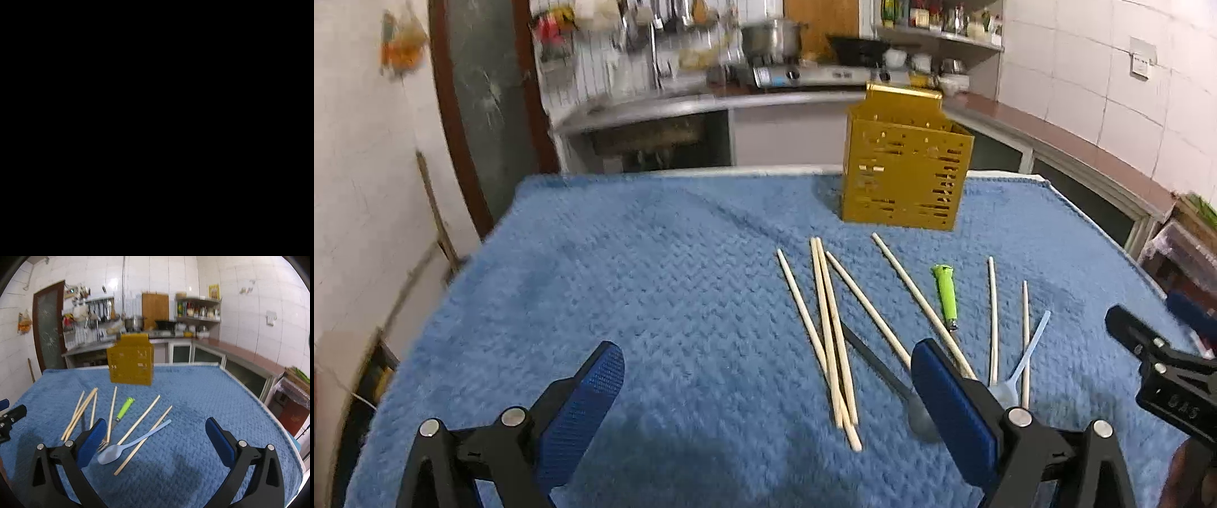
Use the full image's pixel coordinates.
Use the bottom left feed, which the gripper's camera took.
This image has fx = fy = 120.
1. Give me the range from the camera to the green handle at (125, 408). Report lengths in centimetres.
29.2 centimetres
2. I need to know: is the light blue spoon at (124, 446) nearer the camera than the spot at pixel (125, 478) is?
No
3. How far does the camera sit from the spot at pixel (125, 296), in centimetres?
132.0 centimetres
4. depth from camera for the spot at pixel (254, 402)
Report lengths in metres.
0.303 metres
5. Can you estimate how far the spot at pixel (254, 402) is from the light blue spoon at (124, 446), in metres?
0.420 metres
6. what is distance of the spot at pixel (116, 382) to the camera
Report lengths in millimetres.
410 millimetres
